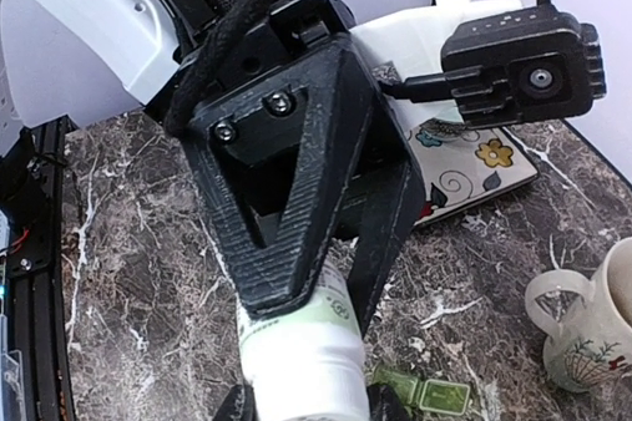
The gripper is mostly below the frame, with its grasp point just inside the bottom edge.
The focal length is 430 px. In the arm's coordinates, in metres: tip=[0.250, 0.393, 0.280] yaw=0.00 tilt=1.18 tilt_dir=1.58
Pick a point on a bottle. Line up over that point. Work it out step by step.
Bottle: pixel (303, 379)
Where the gripper would land: (311, 403)
Error right in the image ≈ -0.001 m
Error up in the image ≈ 0.001 m
Image right, in the arm's axes = (cos(yaw), sin(yaw)) = (cos(0.00), sin(0.00)) = (1.000, 0.000)
Image up, in the arm's axes = (-sin(yaw), cos(yaw)) = (0.000, 1.000)
Move = error right * image right + error up * image up = -0.001 * (1.000, 0.000) + 0.001 * (0.000, 1.000) = (-0.001, 0.001) m
Target = tip + move = (0.250, 0.393) + (-0.001, 0.001) = (0.249, 0.394) m
Length of the move = sqrt((-0.001)^2 + 0.001^2) = 0.001 m
Lined up before the move (within 0.02 m)? 0.001 < 0.02, so yes
